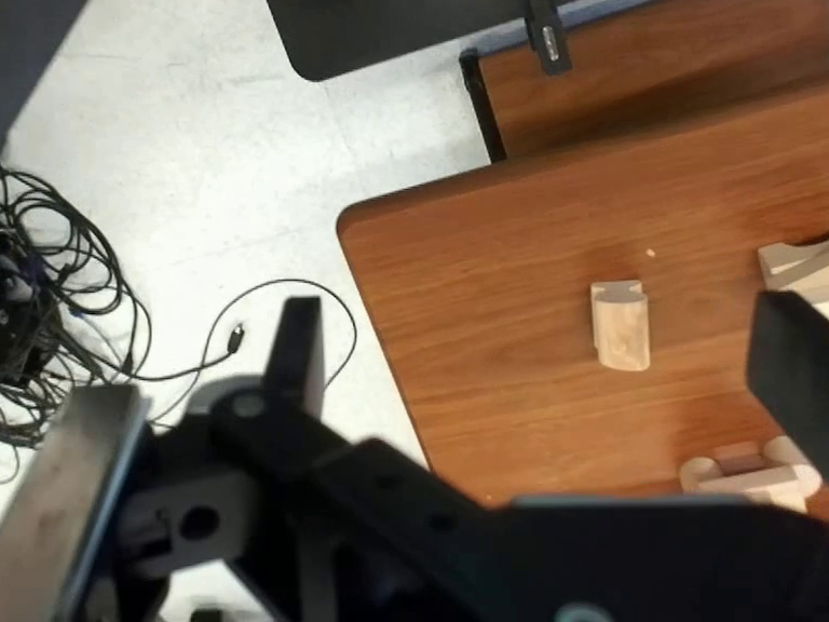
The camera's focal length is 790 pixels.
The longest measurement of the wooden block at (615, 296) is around 5.7 cm.
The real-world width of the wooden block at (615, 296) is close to 3.4 cm.
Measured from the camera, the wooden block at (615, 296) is 51.1 cm away.
